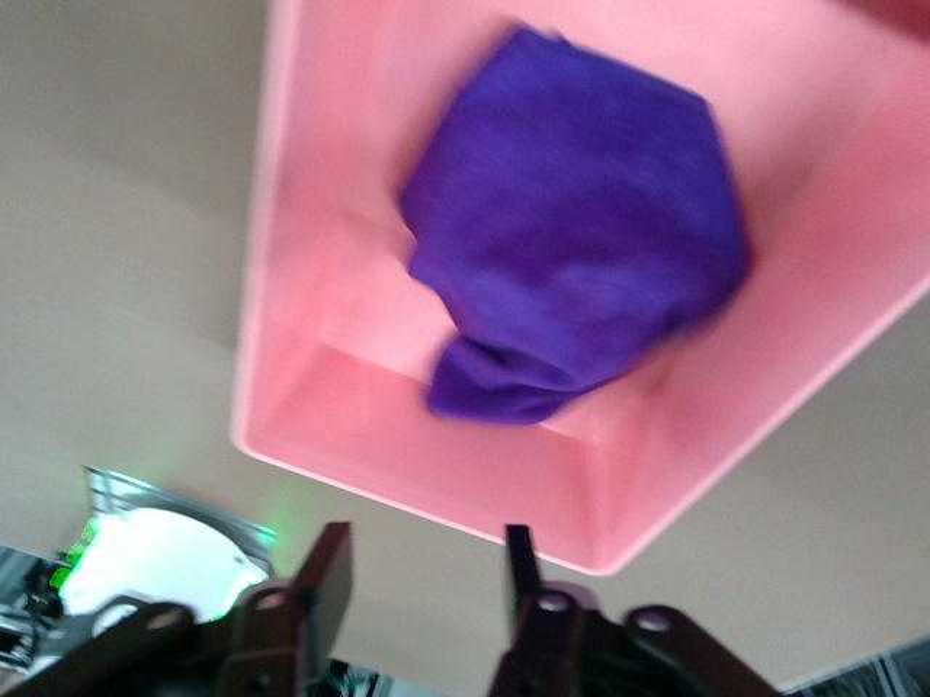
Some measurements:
How wide is the cloth, so I know how far to open the claw? -> about 162 mm
Distance, the cloth at [570, 206] to the pink bin at [815, 86]? -> about 119 mm
Say the depth of the cloth. -> about 283 mm
